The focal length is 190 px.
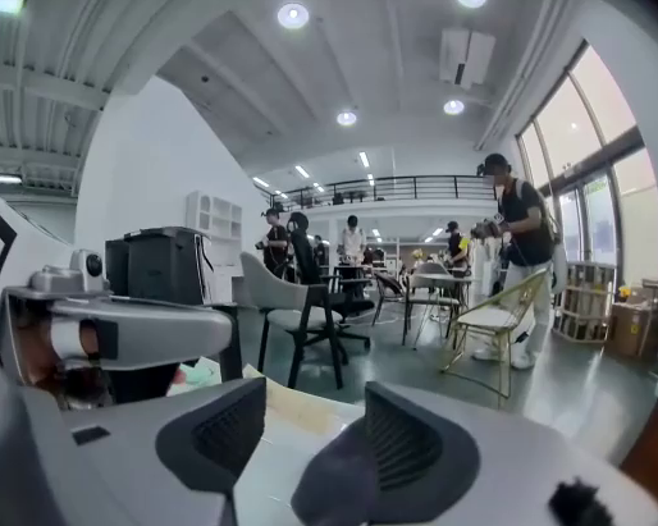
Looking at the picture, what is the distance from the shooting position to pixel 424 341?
1684mm

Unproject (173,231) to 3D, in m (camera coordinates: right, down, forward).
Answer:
(-1.121, -0.262, 1.161)

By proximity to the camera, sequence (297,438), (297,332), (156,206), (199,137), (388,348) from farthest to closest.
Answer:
(199,137) → (156,206) → (388,348) → (297,332) → (297,438)

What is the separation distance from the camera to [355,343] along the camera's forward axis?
5.495 feet

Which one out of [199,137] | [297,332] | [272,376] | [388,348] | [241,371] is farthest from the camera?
[199,137]

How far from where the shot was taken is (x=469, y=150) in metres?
5.060

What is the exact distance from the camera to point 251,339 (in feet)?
5.521

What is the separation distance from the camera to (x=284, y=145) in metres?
6.515

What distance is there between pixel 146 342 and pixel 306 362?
1409 mm

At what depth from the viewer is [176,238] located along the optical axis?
1174 millimetres

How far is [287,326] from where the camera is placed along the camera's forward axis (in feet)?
2.984

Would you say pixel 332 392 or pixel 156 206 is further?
pixel 156 206

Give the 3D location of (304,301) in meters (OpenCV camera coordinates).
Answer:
(-0.111, 0.170, 0.834)

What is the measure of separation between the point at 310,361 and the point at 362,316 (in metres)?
1.482

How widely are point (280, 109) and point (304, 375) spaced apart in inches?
289.79

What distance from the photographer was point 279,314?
3.552 ft

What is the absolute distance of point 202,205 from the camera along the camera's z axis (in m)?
2.491

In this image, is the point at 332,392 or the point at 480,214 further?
the point at 480,214

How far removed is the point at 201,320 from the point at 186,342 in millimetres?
15

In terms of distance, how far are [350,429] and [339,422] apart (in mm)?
31

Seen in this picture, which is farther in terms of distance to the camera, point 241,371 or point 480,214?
point 480,214

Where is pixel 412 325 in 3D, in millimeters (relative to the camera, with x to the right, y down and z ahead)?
(1038, 750, 2185)

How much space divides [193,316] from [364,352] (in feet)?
5.231
